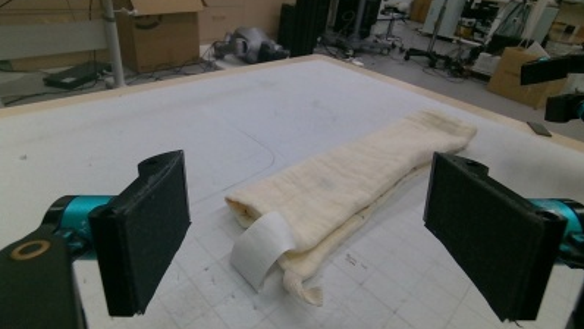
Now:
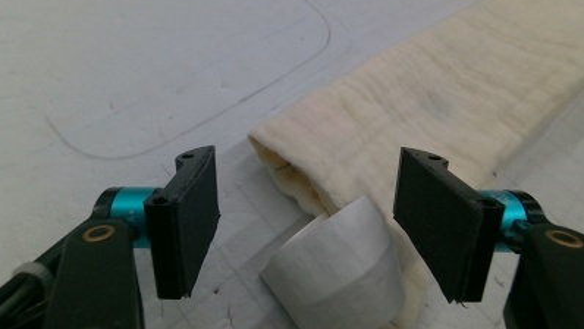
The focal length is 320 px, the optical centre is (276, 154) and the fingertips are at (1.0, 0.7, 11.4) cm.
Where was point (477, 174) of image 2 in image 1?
[343, 211]
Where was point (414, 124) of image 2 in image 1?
[313, 192]
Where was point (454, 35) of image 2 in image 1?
[337, 153]
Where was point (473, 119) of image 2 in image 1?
[344, 188]
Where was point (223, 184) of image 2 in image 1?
[212, 225]
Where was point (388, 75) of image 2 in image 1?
[300, 172]
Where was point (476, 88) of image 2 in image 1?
[347, 175]
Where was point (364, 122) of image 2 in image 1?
[285, 192]
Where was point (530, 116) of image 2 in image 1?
[374, 185]
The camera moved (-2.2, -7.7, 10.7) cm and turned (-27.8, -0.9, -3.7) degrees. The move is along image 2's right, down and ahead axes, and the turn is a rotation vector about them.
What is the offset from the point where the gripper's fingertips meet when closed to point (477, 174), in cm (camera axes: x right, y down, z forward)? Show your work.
Match in image 1: (343, 211)
Lens distortion: small
Without the rotation = (343, 211) rotated by (27.8, 0.9, 3.7) degrees = (352, 57)
Disparity in x = 352 - 477 = -125 px
Pixels from centre = 352 - 276 = 76 px
Depth = (focal length · move right - pixels from centre · move ahead) / disparity = (320 · (-2.2) - 76 · 10.7) / (-125) = (-704 - 813.2) / (-125) = -1517.2 / (-125) = 12.1 cm
Right of the camera = (x - centre x) · depth / focal length = (477 - 276) · 12.1 / 320 = 7.6 cm
Down from the camera = (y - centre y) · depth / focal length = (174 - 154) · 12.1 / 320 = 0.8 cm
Offset = (right, down, depth) - fingertips = (7.6, 0.8, 12.1) - (1.0, 0.7, 11.4) = (6.6, 0.1, 0.7) cm
Between the fingers? no
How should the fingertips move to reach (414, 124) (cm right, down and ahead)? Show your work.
Match in image 1: (313, 192)
Lens distortion: small
Without the rotation = (313, 192) rotated by (27.8, 0.9, 3.7) degrees = (323, 34)
Disparity in x = 323 - 414 = -91 px
Pixels from centre = 323 - 276 = 47 px
Depth = (focal length · move right - pixels from centre · move ahead) / disparity = (320 · (-2.2) - 47 · 10.7) / (-91) = (-704 - 502.9) / (-91) = -1206.9 / (-91) = 13.3 cm
Right of the camera = (x - centre x) · depth / focal length = (414 - 276) · 13.3 / 320 = 5.7 cm
Down from the camera = (y - centre y) · depth / focal length = (124 - 154) · 13.3 / 320 = -1.2 cm
Offset = (right, down, depth) - fingertips = (5.7, -1.2, 13.3) - (1.0, 0.7, 11.4) = (4.7, -1.9, 1.9) cm
Between the fingers? no
